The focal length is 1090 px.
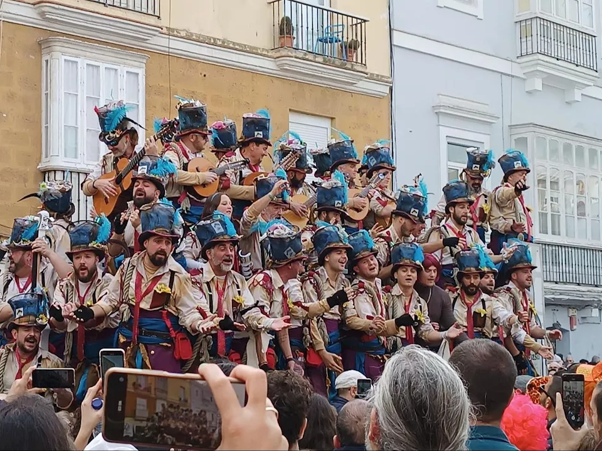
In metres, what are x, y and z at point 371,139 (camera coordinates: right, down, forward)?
(1.34, -1.64, 20.76)

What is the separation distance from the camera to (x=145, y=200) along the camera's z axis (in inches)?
369

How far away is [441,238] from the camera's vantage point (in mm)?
11752

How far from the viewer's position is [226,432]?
2739 mm

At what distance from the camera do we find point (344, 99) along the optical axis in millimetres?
20414

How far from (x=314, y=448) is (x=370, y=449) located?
131cm

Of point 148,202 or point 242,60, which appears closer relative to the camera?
point 148,202

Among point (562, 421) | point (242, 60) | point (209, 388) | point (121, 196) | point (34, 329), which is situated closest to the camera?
point (209, 388)

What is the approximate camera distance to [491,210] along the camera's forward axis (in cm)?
1287

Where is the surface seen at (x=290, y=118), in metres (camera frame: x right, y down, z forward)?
(-0.20, -1.92, 19.55)

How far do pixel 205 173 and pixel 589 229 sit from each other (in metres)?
16.4

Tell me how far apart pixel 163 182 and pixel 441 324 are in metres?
3.29

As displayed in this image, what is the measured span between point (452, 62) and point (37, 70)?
921 centimetres

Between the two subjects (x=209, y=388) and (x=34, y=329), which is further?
(x=34, y=329)

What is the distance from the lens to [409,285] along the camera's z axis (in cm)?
1044

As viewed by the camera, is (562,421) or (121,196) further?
(121,196)

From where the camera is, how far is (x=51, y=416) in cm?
355

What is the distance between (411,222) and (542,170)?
13012mm

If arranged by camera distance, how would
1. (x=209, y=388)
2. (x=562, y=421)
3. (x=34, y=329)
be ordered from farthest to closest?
1. (x=34, y=329)
2. (x=562, y=421)
3. (x=209, y=388)

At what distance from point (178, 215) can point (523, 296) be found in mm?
4762

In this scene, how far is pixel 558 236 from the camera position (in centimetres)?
2412

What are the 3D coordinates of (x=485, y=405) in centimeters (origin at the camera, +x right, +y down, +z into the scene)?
(70, 68, 415)

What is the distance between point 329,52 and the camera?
2003 centimetres
